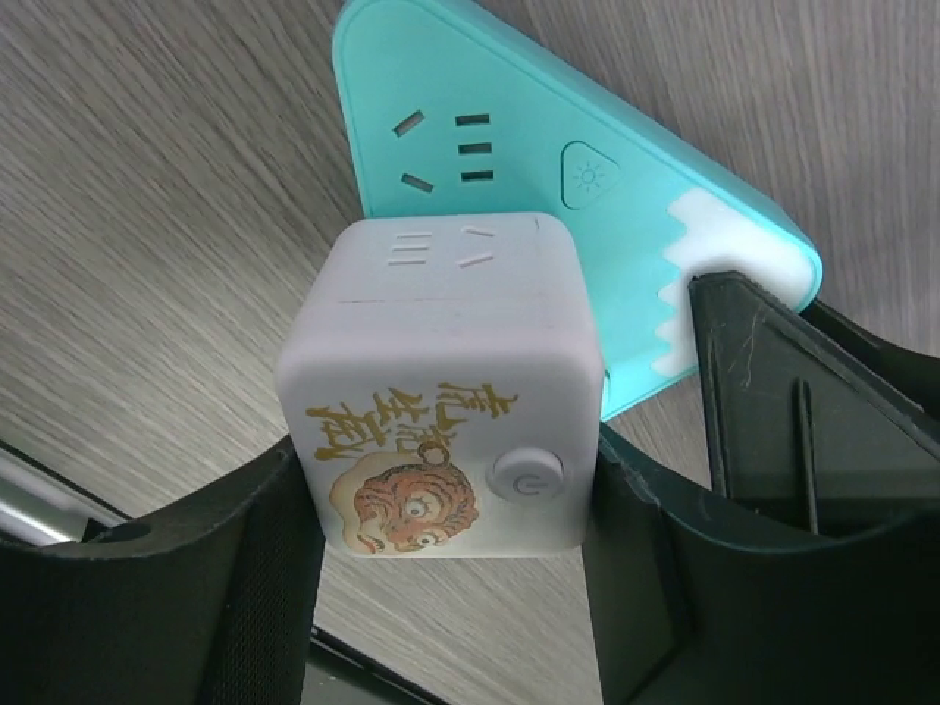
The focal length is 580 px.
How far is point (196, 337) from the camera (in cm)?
17.6
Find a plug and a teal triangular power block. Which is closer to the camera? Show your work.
Plug: at (438, 375), depth: about 9.7 cm
Teal triangular power block: at (467, 121), depth: about 12.7 cm
Depths: 9.7 < 12.7
Closer: plug
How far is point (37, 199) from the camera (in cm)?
14.4
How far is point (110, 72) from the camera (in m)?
0.134
